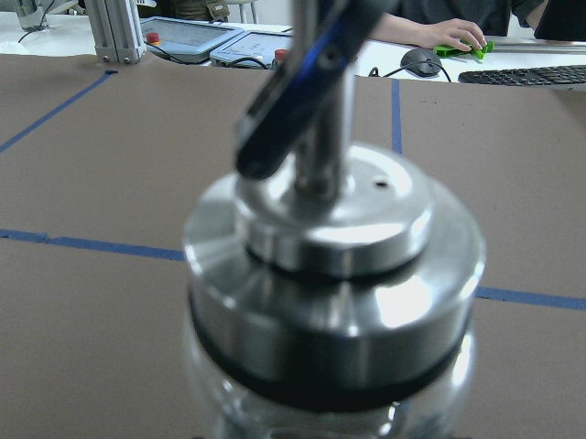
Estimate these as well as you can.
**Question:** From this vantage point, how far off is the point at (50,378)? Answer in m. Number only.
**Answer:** 0.229

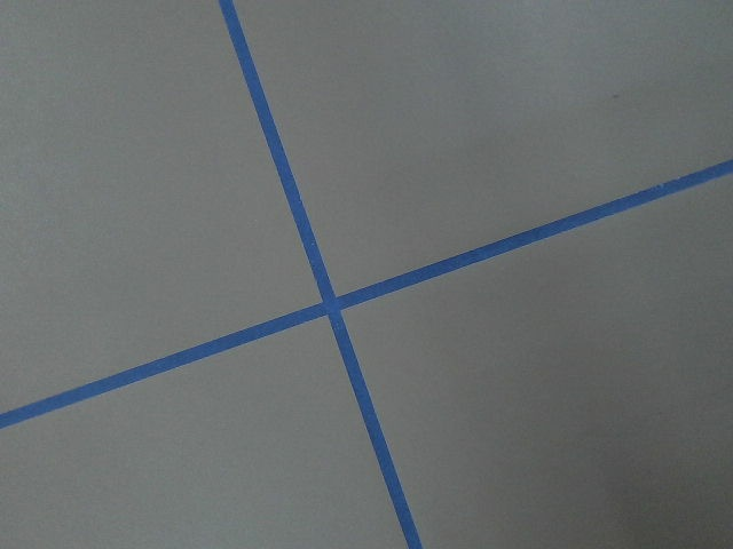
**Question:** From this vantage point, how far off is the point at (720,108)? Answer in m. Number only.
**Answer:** 0.411

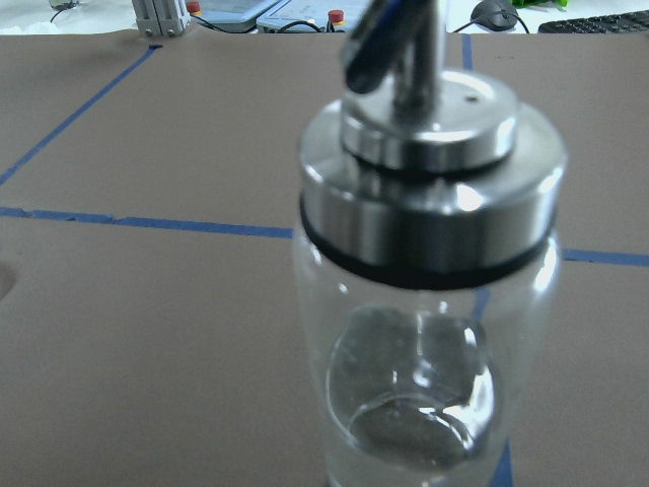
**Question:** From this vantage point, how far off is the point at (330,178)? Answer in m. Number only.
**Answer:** 0.087

